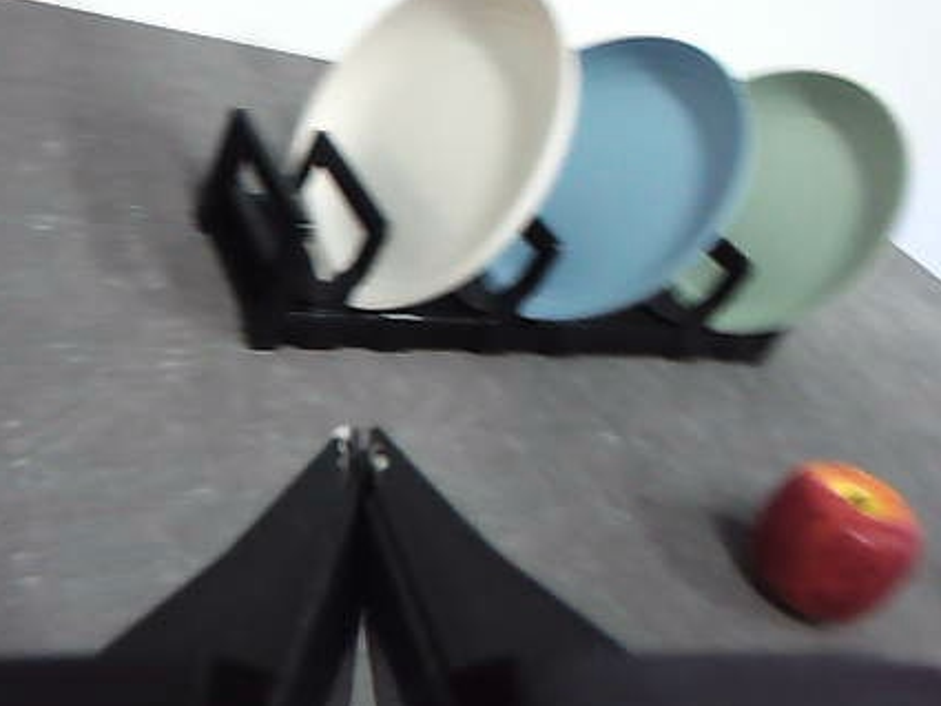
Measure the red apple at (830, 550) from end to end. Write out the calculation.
Physical span: about 7.6 cm
Edge pixels: (793, 607), (877, 480)
Span in the image = sqrt((877 - 793)^2 + (607 - 480)^2) = 152 px
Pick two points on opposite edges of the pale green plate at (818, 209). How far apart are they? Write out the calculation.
Physical span: about 17.3 cm
Edge pixels: (796, 319), (836, 76)
Span in the image = sqrt((836 - 796)^2 + (319 - 76)^2) = 246 px
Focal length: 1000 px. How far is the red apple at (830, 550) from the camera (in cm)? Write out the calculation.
Depth = focal length * physical span / span in the image = 1000 * 7.6 / 152 = 50.0 cm
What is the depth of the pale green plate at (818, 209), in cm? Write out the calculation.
Depth = focal length * physical span / span in the image = 1000 * 17.3 / 246 = 70.3 cm
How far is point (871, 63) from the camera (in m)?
1.181
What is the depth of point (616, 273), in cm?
58.5
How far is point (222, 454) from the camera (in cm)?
45.0
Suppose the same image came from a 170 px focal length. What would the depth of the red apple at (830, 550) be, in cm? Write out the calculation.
Depth = focal length * physical span / span in the image = 170 * 7.6 / 152 = 8.5 cm
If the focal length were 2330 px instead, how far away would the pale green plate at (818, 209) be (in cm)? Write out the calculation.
Depth = focal length * physical span / span in the image = 2330 * 17.3 / 246 = 163.9 cm
